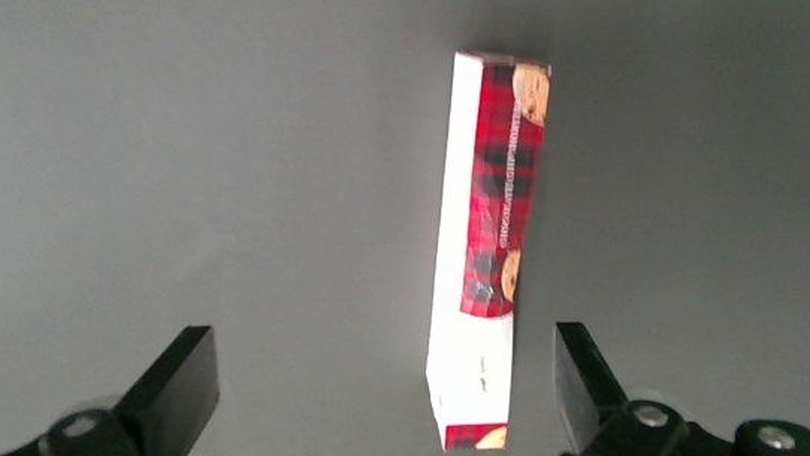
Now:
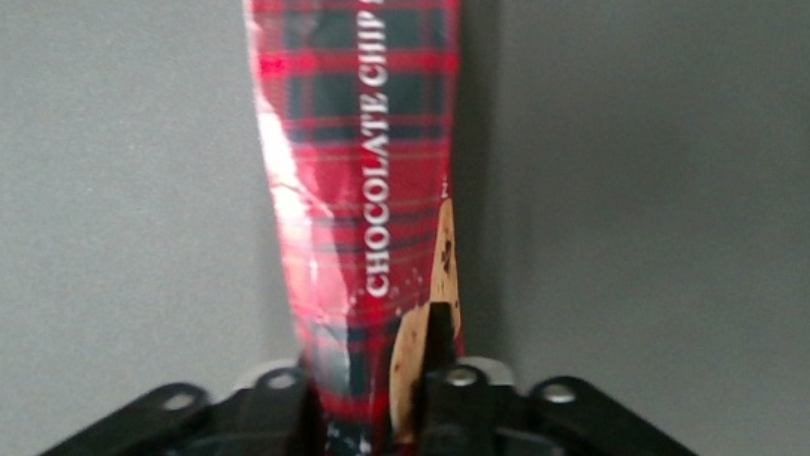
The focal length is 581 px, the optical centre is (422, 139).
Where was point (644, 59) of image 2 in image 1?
[599, 142]
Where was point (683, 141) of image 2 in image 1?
[616, 180]
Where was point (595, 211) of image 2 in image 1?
[572, 213]
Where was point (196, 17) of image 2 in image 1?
[393, 128]
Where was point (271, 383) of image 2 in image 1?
on the gripper
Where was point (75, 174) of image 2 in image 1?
[337, 198]
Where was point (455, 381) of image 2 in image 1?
on the gripper
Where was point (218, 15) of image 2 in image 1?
[402, 127]
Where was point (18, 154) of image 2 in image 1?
[313, 190]
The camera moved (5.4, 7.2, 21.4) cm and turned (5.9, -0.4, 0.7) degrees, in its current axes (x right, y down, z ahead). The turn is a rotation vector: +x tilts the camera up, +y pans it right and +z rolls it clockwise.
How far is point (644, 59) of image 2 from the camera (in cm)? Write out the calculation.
In image 1: (599, 142)
Lens distortion: small
With the camera's turn undone = (599, 142) rotated by (-5.9, 0.4, -0.7) degrees = (605, 200)
Shift in y = 200 - 59 = 141 px
Pixels from centre = 200 - 139 = 61 px
Depth = (focal length * move down - pixels from centre * move ahead) / shift = (581 * 7.2 - 61 * 21.4) / 141 = (4183.2 - 1305.4) / 141 = 2877.8 / 141 = 20.4 cm
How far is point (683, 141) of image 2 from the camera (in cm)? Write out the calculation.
In image 1: (616, 180)
Lens distortion: small
With the camera's turn undone = (616, 180) rotated by (-5.9, 0.4, -0.7) degrees = (624, 239)
Shift in y = 239 - 141 = 98 px
Pixels from centre = 239 - 139 = 100 px
Depth = (focal length * move down - pixels from centre * move ahead) / shift = (581 * 7.2 - 100 * 21.4) / 98 = (4183.2 - 2140) / 98 = 2043.2 / 98 = 20.8 cm
